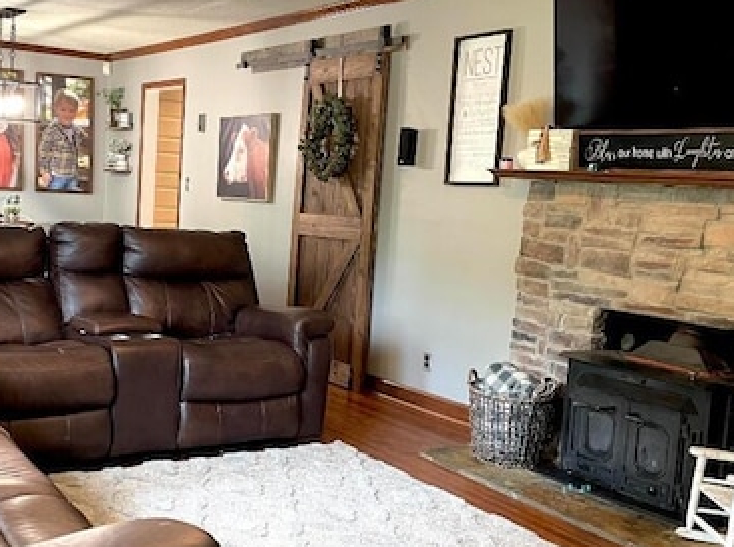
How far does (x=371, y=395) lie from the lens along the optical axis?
576 cm

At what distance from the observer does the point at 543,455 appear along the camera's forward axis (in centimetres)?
449

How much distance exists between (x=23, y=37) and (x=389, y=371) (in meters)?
5.14

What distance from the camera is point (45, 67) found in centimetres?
909

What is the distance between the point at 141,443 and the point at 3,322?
0.88 metres

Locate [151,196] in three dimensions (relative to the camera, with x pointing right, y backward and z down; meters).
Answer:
(-2.09, -8.88, -0.75)

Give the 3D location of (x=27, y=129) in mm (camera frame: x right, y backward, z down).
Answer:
(-3393, -9060, -1439)

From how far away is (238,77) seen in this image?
7229 millimetres

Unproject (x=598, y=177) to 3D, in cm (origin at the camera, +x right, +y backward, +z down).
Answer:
(101, -423, -42)

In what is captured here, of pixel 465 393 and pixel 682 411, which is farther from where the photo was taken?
pixel 465 393

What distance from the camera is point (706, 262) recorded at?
13.1 ft

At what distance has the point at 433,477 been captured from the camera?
4176 millimetres

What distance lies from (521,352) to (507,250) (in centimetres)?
56

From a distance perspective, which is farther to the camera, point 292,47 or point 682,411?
point 292,47

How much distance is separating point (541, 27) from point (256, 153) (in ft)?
8.94

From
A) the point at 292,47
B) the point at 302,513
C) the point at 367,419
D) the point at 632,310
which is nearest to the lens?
the point at 302,513

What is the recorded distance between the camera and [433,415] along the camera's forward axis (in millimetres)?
5292

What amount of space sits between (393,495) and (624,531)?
90 cm

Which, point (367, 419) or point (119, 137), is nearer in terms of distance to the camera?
point (367, 419)

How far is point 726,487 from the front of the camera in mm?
3600

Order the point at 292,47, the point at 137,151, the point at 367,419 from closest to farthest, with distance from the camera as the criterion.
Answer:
the point at 367,419 < the point at 292,47 < the point at 137,151

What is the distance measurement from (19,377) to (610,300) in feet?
8.66

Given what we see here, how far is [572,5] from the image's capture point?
4.40m
